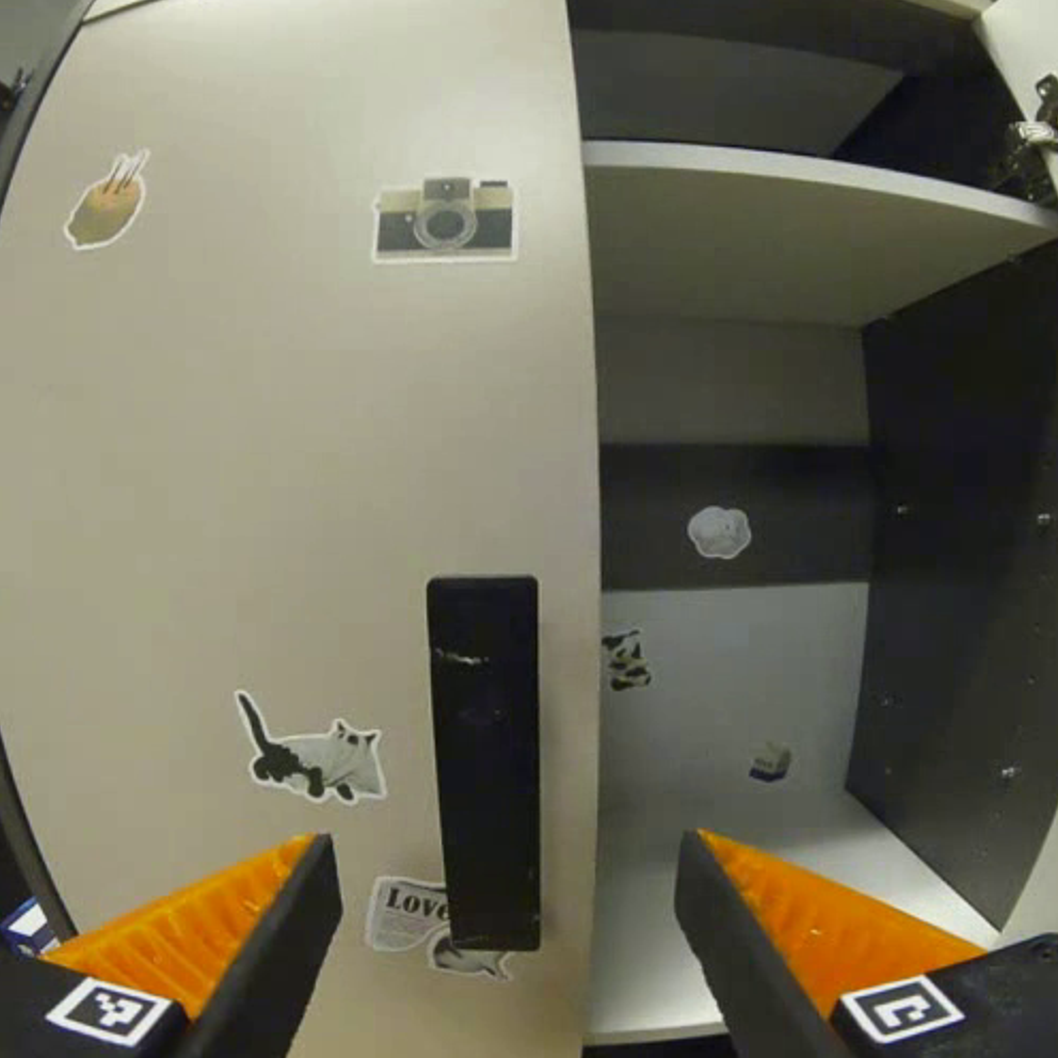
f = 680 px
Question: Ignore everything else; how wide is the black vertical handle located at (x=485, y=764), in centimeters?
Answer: The true width of the black vertical handle located at (x=485, y=764) is 2.9 cm.

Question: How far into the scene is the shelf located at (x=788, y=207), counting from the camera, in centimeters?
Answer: Measured from the camera, the shelf located at (x=788, y=207) is 26.8 cm away.

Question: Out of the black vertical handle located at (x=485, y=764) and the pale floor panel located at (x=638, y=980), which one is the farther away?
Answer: Comparing the pale floor panel located at (x=638, y=980) and the black vertical handle located at (x=485, y=764), the more distant object is the pale floor panel.

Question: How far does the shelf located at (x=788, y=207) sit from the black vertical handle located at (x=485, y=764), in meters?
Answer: A string stretched from the black vertical handle located at (x=485, y=764) to the shelf located at (x=788, y=207) would measure 0.301 m.

